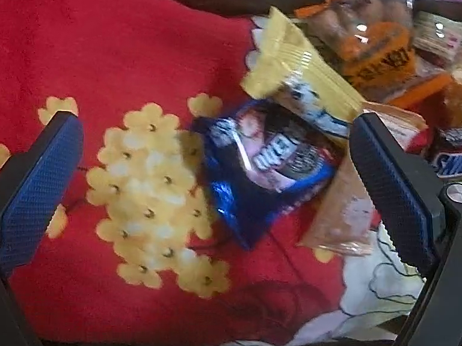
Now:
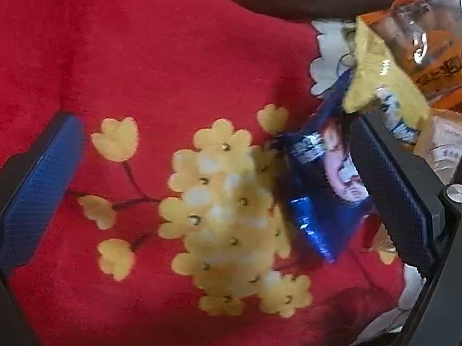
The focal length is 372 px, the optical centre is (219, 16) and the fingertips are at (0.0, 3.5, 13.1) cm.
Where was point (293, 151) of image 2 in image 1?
[209, 133]
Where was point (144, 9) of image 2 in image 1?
[88, 6]
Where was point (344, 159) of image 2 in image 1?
[264, 147]
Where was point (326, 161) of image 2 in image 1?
[241, 147]
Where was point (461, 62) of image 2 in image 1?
[408, 55]
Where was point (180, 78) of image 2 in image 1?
[115, 65]
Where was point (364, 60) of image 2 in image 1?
[278, 49]
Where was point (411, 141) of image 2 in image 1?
[343, 134]
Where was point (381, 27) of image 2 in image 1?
[320, 20]
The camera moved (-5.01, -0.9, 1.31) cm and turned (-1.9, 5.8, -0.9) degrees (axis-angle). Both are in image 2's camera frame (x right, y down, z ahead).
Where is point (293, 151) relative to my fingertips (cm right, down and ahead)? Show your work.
In image 1: (209, 133)
Lens distortion: significant, but it mostly cancels in the depth
With the camera's turn undone = (209, 133) rotated by (1.9, -5.8, 0.9) degrees = (170, 120)
Shift in x = 170 - 293 = -123 px
Pixels from centre = 170 - 219 = -49 px
Depth = (focal length × move right - pixels from centre × move ahead) / shift = (372 × (-5.01) - (-49) × 1.31) / (-123) = (-1863.72 - (-64.19)) / (-123) = -1799.53 / (-123) = 14.6 cm
Right of the camera ≈ 3.1 cm
Down from the camera ≈ 5.6 cm
Offset = (right, down, depth) - fingertips = (3.1, 5.6, 14.6) - (0.0, 3.5, 13.1) = (3.1, 2.1, 1.5) cm
Is that point where the fingertips would close? no
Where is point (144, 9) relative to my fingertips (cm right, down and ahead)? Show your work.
In image 1: (88, 6)
Lens distortion: small
With the camera's turn undone = (88, 6) rotated by (1.9, -5.8, 0.9) degrees = (44, -10)
Shift in x = 44 - 144 = -100 px
Pixels from centre = 44 - 219 = -175 px
Depth = (focal length × move right - pixels from centre × move ahead) / shift = (372 × (-5.01) - (-175) × 1.31) / (-100) = (-1863.72 - (-229.25)) / (-100) = -1634.47 / (-100) = 16.3 cm
Right of the camera = (x - centre x) × depth / focal length = (144 - 219) × 16.3 / 372 = -3.3 cm
Down from the camera = (y - centre y) × depth / focal length = (9 - 16) × 16.3 / 372 = -0.3 cm
Offset = (right, down, depth) - fingertips = (-3.3, -0.3, 16.3) - (0.0, 3.5, 13.1) = (-3.3, -3.8, 3.2) cm
Is that point where the fingertips would close? no
